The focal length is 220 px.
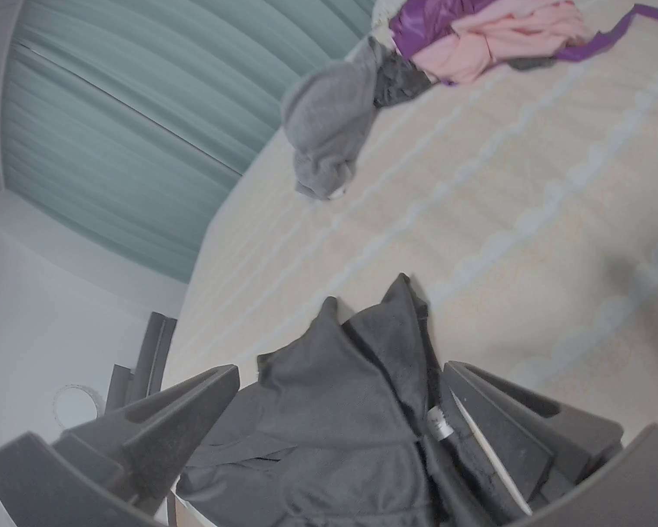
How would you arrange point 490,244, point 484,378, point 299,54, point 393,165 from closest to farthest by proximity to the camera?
point 484,378 < point 490,244 < point 393,165 < point 299,54

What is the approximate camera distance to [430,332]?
0.472 feet

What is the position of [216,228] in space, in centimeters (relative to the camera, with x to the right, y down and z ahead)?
(-57.8, -17.9, 107.8)

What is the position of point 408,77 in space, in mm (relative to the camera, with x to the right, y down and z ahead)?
(116, -273, 259)

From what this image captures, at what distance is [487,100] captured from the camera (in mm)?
168

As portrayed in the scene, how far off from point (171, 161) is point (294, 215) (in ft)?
5.24

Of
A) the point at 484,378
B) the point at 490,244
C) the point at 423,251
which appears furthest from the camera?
the point at 423,251

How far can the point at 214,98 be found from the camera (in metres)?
1.10

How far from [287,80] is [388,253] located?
1442 mm

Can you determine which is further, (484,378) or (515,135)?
(515,135)

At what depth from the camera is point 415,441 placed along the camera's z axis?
115mm

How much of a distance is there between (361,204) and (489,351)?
19.9 centimetres

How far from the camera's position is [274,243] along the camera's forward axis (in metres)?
0.40

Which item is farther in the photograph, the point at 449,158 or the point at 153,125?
the point at 153,125

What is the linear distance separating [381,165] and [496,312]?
21.1cm

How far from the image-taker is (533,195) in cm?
11.7

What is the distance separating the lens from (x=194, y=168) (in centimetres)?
142.4

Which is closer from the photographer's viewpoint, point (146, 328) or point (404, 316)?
point (404, 316)

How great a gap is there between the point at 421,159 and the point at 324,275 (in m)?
0.17

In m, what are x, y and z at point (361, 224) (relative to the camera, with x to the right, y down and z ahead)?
(0.036, -0.043, 0.243)

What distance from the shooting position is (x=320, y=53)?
3.278 ft

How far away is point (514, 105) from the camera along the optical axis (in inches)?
5.62

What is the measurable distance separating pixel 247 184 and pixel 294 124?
2.173 feet
